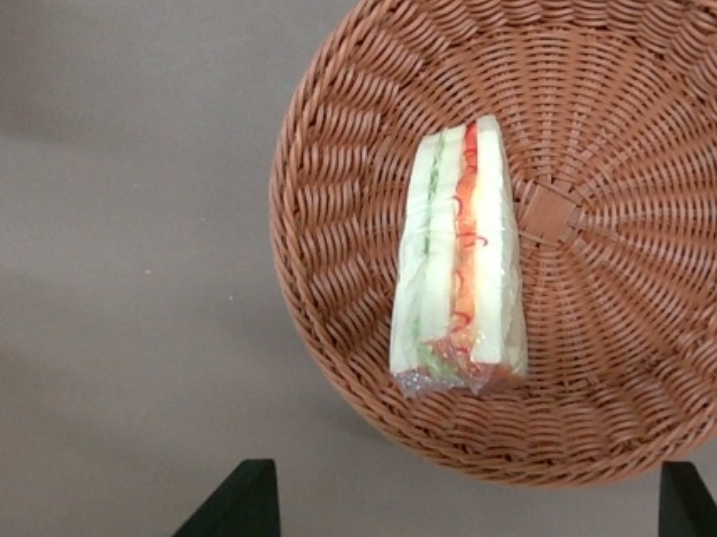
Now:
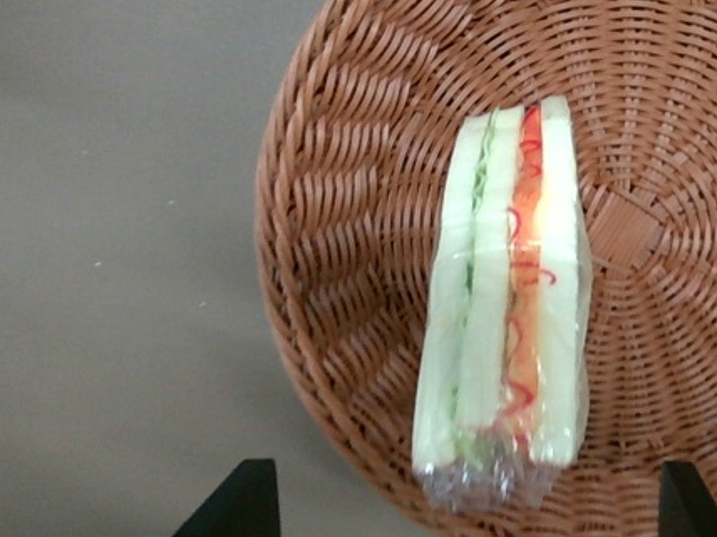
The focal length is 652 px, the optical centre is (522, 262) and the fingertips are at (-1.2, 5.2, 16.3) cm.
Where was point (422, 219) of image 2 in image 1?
[396, 217]
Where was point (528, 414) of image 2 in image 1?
[468, 330]
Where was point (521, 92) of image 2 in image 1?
[464, 114]
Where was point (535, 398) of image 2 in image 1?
[472, 319]
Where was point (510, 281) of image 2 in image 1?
[455, 246]
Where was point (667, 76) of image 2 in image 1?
[572, 94]
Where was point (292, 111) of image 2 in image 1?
[293, 139]
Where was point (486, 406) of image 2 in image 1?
[438, 326]
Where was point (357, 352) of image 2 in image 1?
[353, 320]
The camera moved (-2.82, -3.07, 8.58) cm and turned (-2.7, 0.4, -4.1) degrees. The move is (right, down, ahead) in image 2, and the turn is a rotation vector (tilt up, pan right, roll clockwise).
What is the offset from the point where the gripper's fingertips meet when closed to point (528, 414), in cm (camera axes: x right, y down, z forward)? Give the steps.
Match in image 1: (468, 330)
Lens distortion: small
Corrected for the turn = (468, 330) rotated by (2.7, -0.4, 4.1) degrees = (460, 295)
Parallax in y = 295 - 414 = -119 px
Pixels from centre = 295 - 262 = 33 px
Depth = (focal length * move down - pixels from centre * move ahead) / parallax = (652 * (-3.07) - 33 * 8.58) / (-119) = (-2001.64 - 283.14) / (-119) = -2284.78 / (-119) = 19.2 cm
Right of the camera = (x - centre x) * depth / focal length = (528 - 522) * 19.2 / 652 = 0.2 cm
Down from the camera = (y - centre y) * depth / focal length = (414 - 262) * 19.2 / 652 = 4.5 cm
From the fingertips = (right, down, depth) - fingertips = (0.2, 4.5, 19.2) - (-1.2, 5.2, 16.3) = (1.4, -0.7, 2.9) cm
Between the fingers? no
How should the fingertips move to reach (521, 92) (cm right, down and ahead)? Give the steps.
Match in image 1: (464, 114)
Lens distortion: small
Corrected for the turn = (464, 114) rotated by (2.7, -0.4, 4.1) degrees = (471, 77)
Parallax in x = 471 - 521 = -50 px
Pixels from centre = 471 - 522 = -51 px
Depth = (focal length * move right - pixels from centre * move ahead) / parallax = (652 * (-2.82) - (-51) * 8.58) / (-50) = (-1838.64 - (-437.58)) / (-50) = -1401.06 / (-50) = 28.0 cm
Right of the camera = (x - centre x) * depth / focal length = (521 - 522) * 28.0 / 652 = 0.0 cm
Down from the camera = (y - centre y) * depth / focal length = (92 - 262) * 28.0 / 652 = -7.3 cm
From the fingertips = (right, down, depth) - fingertips = (0.0, -7.3, 28.0) - (-1.2, 5.2, 16.3) = (1.2, -12.5, 11.7) cm
Between the fingers? no
